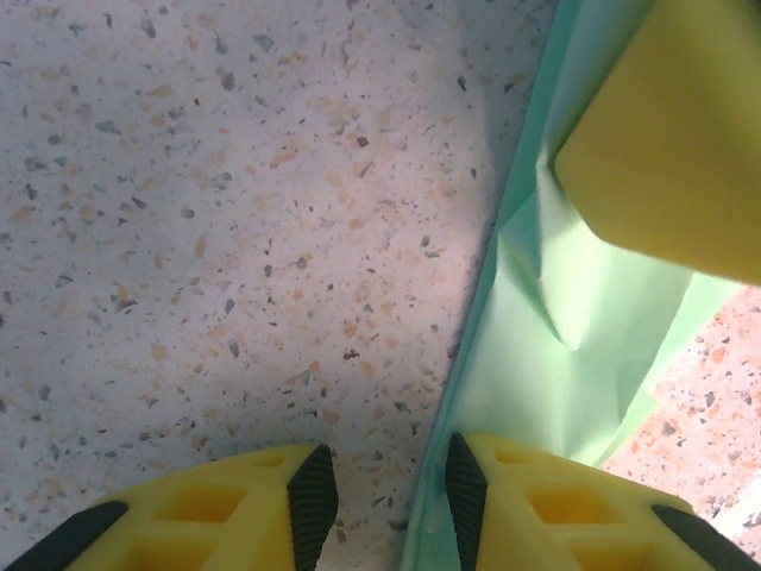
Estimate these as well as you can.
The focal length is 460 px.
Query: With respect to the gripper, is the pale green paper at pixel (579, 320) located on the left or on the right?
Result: Right.
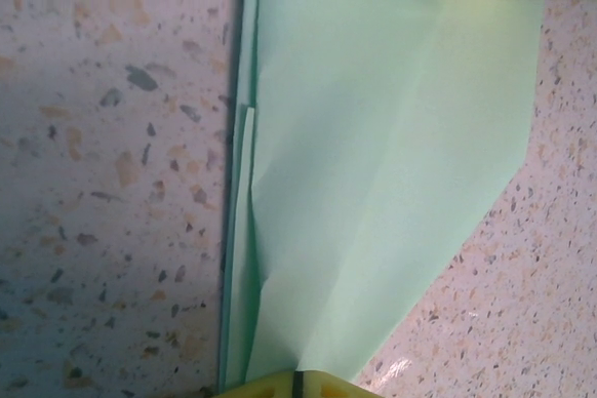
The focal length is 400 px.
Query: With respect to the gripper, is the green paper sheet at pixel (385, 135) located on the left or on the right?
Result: Right.
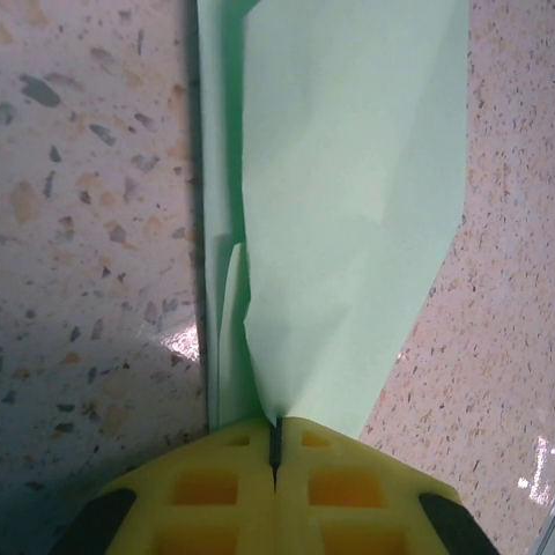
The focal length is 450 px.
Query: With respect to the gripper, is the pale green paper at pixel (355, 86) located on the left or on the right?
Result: Right.
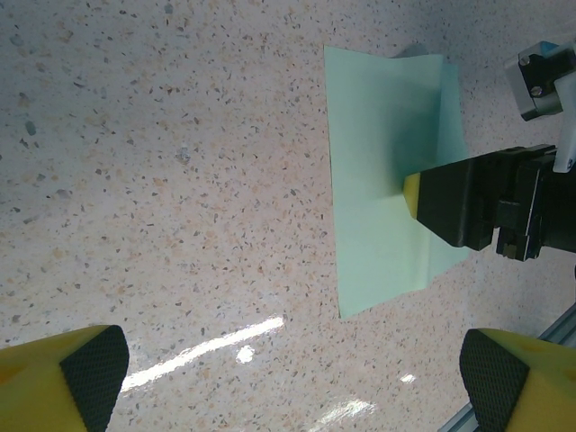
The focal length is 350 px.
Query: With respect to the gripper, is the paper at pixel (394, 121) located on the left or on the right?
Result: Right.
